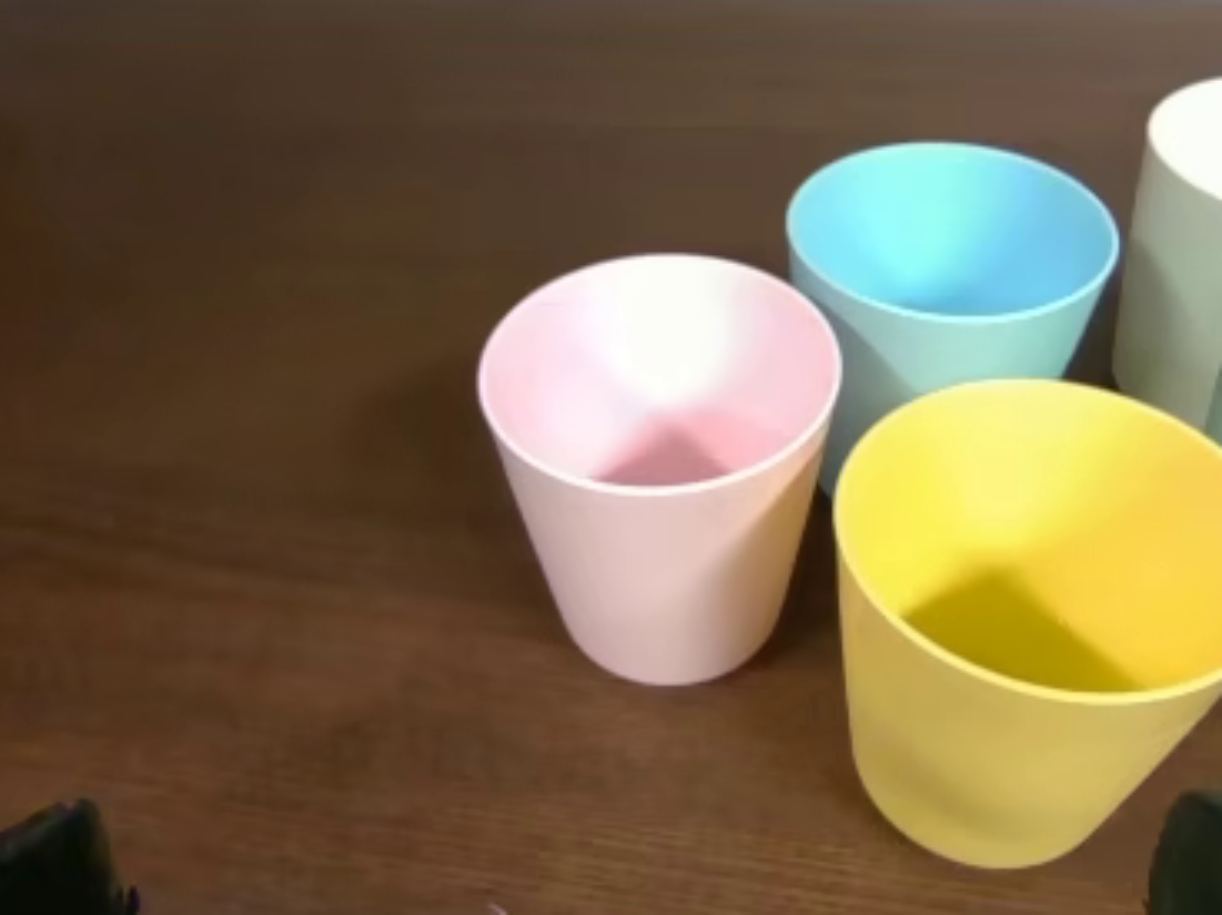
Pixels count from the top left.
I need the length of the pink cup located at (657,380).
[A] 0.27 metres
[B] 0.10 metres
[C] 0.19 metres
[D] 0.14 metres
B
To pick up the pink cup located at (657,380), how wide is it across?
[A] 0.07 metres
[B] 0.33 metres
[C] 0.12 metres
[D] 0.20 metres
A
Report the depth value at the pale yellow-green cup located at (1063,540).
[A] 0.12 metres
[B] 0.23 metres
B
